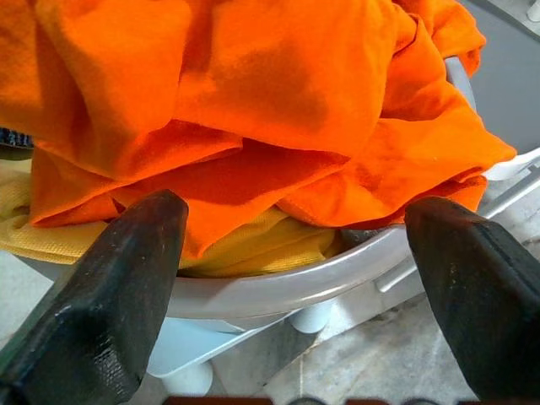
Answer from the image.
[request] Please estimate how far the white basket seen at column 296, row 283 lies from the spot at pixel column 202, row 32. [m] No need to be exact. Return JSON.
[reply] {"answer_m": 0.10}
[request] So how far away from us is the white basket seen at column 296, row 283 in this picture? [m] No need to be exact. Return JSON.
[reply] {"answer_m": 0.14}
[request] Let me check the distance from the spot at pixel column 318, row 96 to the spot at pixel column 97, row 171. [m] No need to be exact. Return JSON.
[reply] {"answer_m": 0.08}
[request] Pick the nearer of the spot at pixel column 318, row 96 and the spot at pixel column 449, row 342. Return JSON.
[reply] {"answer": "spot at pixel column 449, row 342"}
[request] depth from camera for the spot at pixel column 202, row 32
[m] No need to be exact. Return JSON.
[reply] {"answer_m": 0.10}
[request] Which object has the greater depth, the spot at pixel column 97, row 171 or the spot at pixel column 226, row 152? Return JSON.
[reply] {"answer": "spot at pixel column 226, row 152"}
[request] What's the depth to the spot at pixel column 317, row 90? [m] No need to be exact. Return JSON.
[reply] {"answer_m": 0.11}
